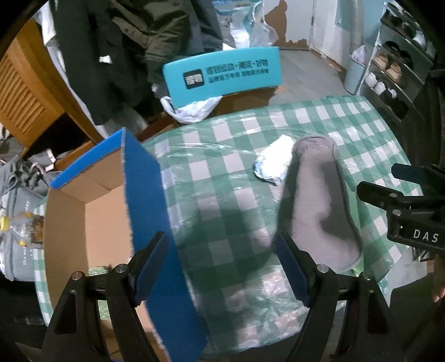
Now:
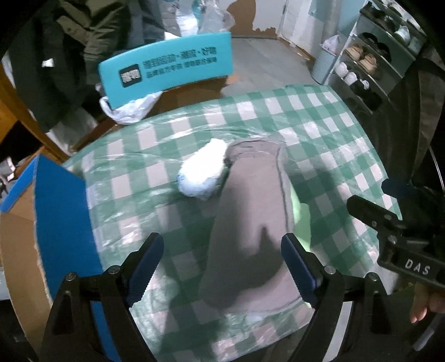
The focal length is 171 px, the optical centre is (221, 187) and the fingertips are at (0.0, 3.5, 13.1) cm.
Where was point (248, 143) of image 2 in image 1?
[312, 139]
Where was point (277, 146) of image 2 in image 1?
[332, 142]
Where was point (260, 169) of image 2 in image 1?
[323, 159]
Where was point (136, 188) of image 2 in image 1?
[214, 173]
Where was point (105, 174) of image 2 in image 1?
[182, 159]
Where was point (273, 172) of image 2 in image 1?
[332, 163]
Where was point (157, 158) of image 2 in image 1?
[232, 149]
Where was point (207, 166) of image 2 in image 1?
[281, 155]
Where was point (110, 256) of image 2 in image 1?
[188, 230]
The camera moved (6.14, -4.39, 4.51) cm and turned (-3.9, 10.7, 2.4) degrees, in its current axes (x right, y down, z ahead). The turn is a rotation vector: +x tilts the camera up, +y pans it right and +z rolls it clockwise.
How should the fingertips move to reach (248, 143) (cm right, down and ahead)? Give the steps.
In image 1: (312, 139)
Lens distortion: too large to triangulate
Depth ≈ 20.5 cm
Right of the camera = (x - centre x) · depth / focal length = (248 - 221) · 20.5 / 171 = 3.2 cm
Down from the camera = (y - centre y) · depth / focal length = (143 - 187) · 20.5 / 171 = -5.3 cm
Offset = (right, down, depth) - fingertips = (3.2, -5.3, 20.5) - (0.0, 3.5, 13.1) = (3.2, -8.8, 7.4) cm
Between the fingers? no
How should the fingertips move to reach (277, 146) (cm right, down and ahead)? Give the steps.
In image 1: (332, 142)
Lens distortion: too large to triangulate
Depth ≈ 21.4 cm
Right of the camera ≈ 7.4 cm
Down from the camera ≈ -5.5 cm
Offset = (right, down, depth) - fingertips = (7.4, -5.5, 21.4) - (0.0, 3.5, 13.1) = (7.4, -9.0, 8.3) cm
Between the fingers? no
